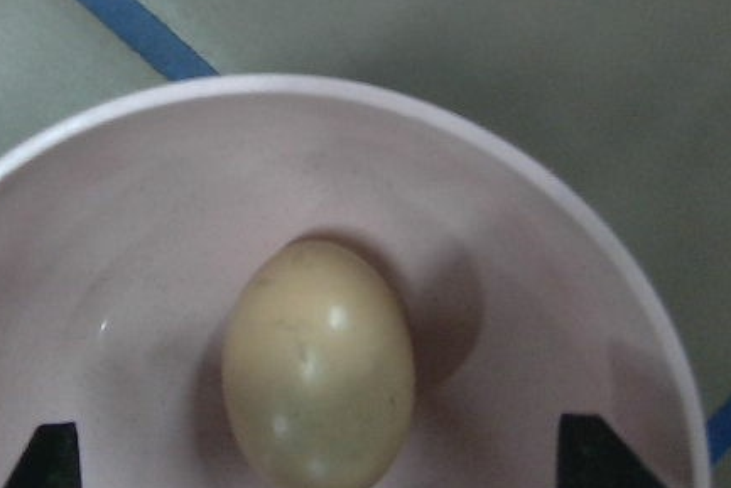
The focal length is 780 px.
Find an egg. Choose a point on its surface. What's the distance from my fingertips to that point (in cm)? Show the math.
Where the fingertips would meet: at (313, 440), depth ≈ 16.0 cm
Egg: at (318, 347), depth ≈ 16.1 cm
Forward = object depth - fingertip depth = 16.1 - 16.0 = 0.1 cm
Right of the fingertips ≈ 0.1 cm
Down from the fingertips ≈ -1.9 cm
Distance = sqrt(forward^2 + right^2 + down^2) = sqrt(0.1^2 + 0.1^2 + (-1.9)^2) = 1.9 cm
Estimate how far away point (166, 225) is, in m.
0.185
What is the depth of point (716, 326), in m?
0.201
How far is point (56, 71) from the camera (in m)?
0.194
